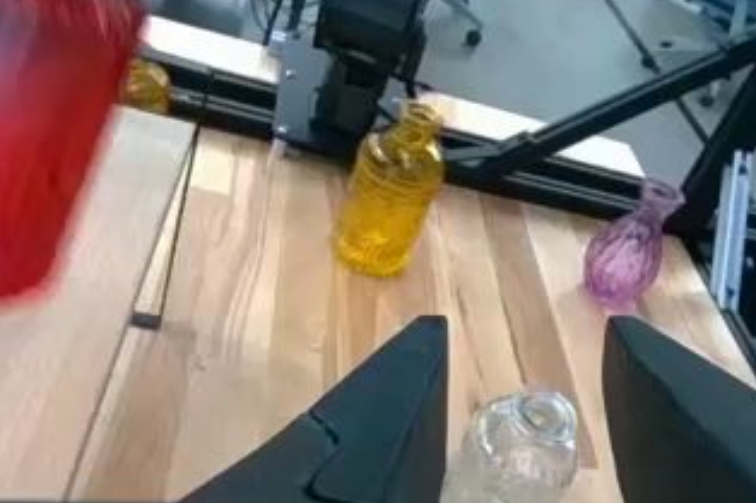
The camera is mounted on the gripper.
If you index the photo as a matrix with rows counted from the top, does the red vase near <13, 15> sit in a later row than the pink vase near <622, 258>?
no
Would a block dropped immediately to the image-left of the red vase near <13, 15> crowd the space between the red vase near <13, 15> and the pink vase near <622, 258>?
no
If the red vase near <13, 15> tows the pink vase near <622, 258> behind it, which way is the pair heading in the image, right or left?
left
